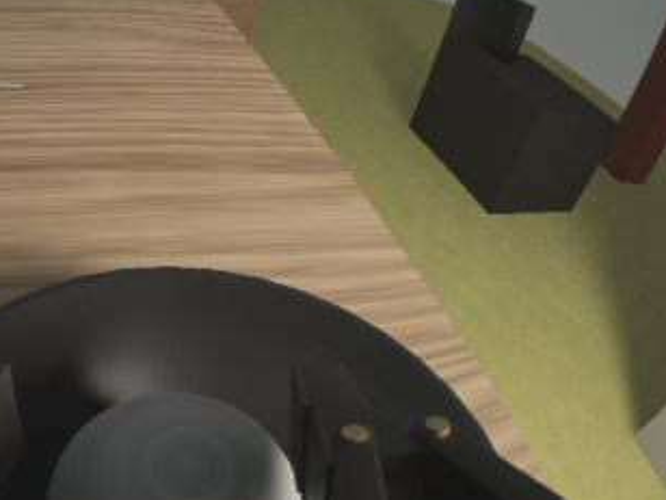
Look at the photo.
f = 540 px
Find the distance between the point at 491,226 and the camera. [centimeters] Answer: ~187.6 cm
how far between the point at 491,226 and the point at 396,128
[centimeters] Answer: ~64.2 cm
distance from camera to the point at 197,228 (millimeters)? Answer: ~272 mm
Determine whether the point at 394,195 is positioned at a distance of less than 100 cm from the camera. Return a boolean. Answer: false
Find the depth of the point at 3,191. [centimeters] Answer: ~24.3 cm
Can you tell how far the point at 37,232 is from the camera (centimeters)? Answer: ~23.1 cm
